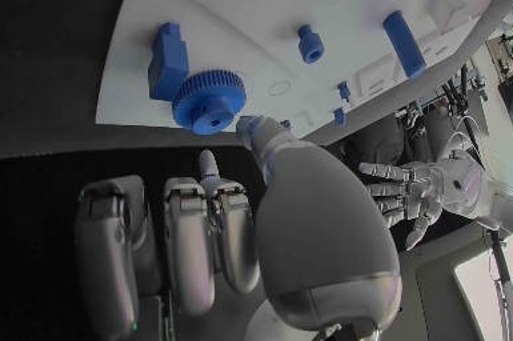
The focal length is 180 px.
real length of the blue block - 3.0 cm
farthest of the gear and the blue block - The gear
